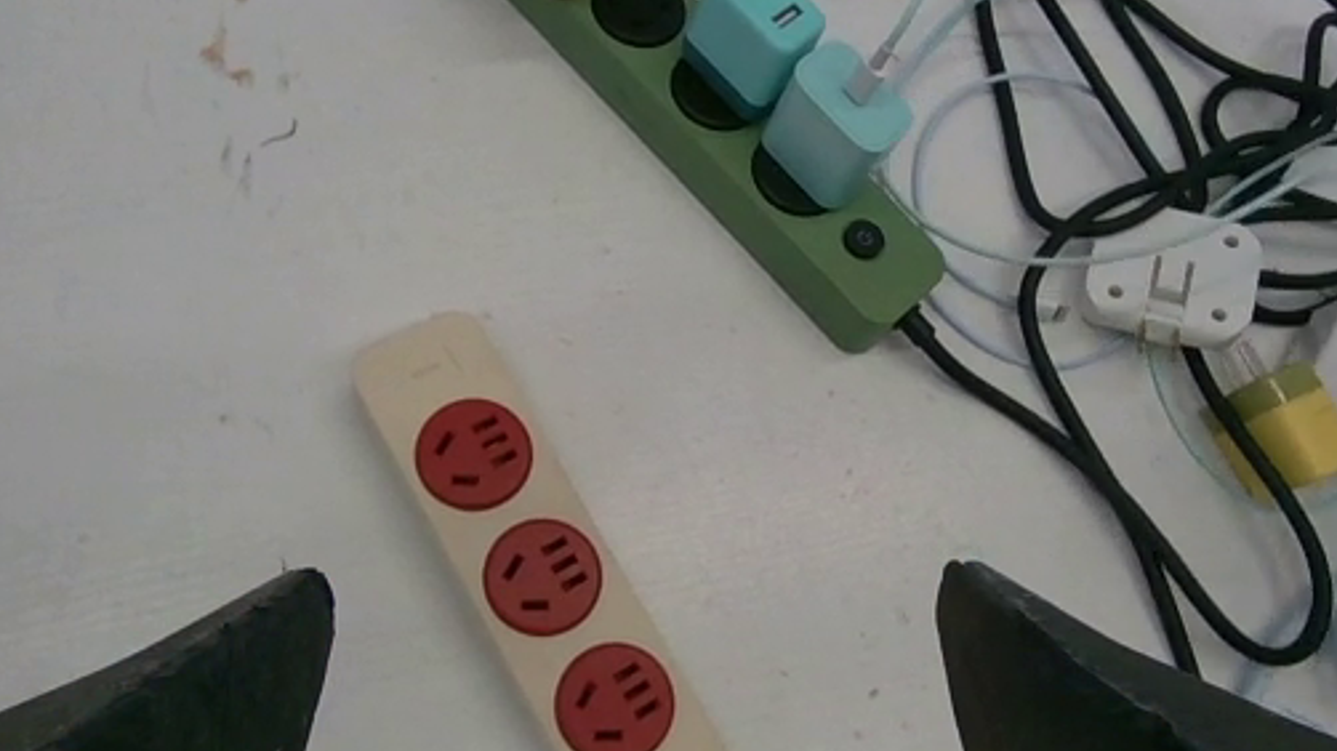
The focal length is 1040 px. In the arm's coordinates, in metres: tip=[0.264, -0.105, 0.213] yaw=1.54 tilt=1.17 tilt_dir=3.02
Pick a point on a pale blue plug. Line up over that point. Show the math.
Pale blue plug: pixel (757, 22)
Going straight down, the gripper lands at: (543, 667)
Gap right in the image ≈ 0.060 m
Gap up in the image ≈ 0.207 m
Image right, in the arm's axes = (cos(yaw), sin(yaw)) = (cos(1.54), sin(1.54)) = (0.031, 1.000)
Image up, in the arm's axes = (-sin(yaw), cos(yaw)) = (-1.000, 0.031)
Move = gap right × image right + gap up × image up = 0.060 × (0.031, 1.000) + 0.207 × (-1.000, 0.031) = (-0.205, 0.066) m
Target = tip + move = (0.264, -0.105) + (-0.205, 0.066) = (0.059, -0.039) m
Distance to move = √((-0.205)² + 0.066²) = 0.215 m
Lined up to begin with (within 0.02 m)? 0.215 ≥ 0.02, so no
